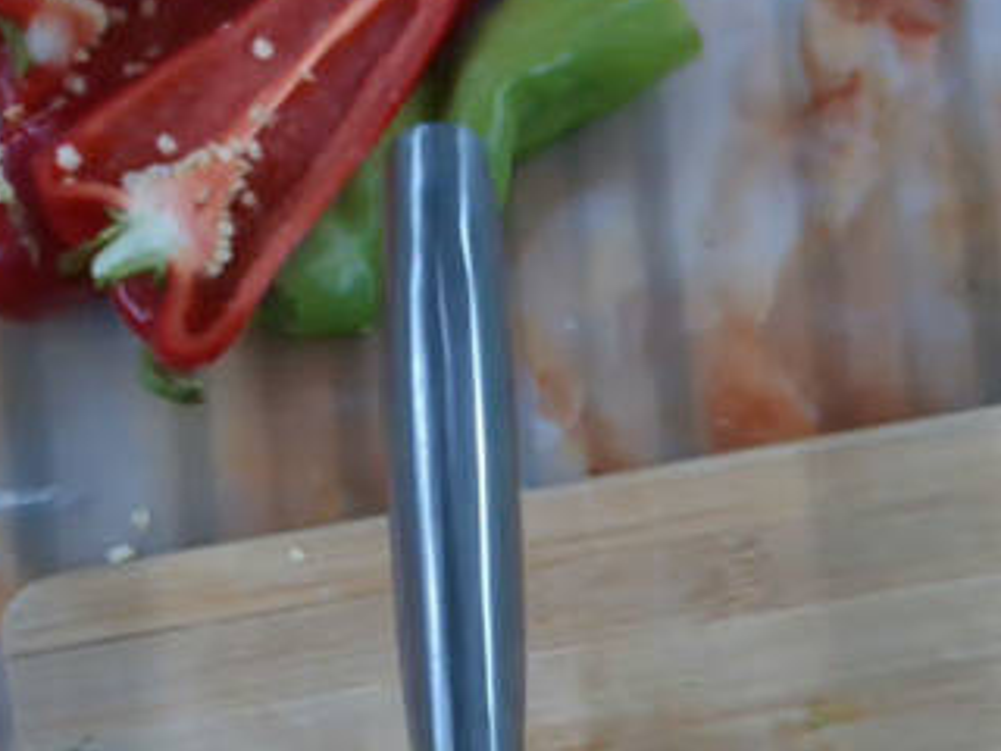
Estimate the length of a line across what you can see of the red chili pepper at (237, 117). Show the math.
Actual size ≈ 4.6 cm
Edge pixels: (165, 66), (338, 190)
Size in pixels = sqrt((338 - 165)^2 + (190 - 66)^2) = 213 px
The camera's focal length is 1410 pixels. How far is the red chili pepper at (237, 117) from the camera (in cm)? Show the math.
Distance = focal length * actual size / size in pixels = 1410 * 4.6 / 213 = 30.5 cm
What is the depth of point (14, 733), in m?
0.342
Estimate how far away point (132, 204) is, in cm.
30.3
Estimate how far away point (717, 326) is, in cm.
35.3
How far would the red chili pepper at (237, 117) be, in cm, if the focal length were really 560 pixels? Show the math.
Distance = focal length * actual size / size in pixels = 560 * 4.6 / 213 = 12.1 cm
